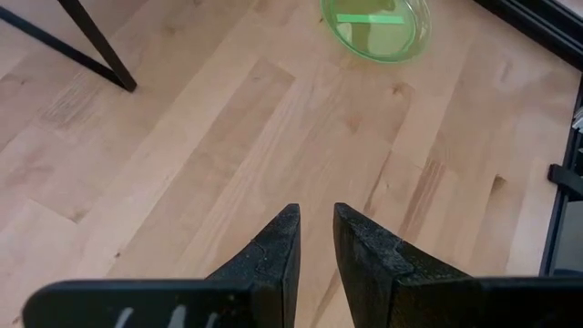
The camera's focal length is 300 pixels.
> What is the remaining forward travel for the fingers to reach the translucent neon green plate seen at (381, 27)? Use mm.
Something like 339 mm.
> Q: lateral offset of the translucent neon green plate from the end effector's fingertips. Use mm.
Something like 106 mm right.
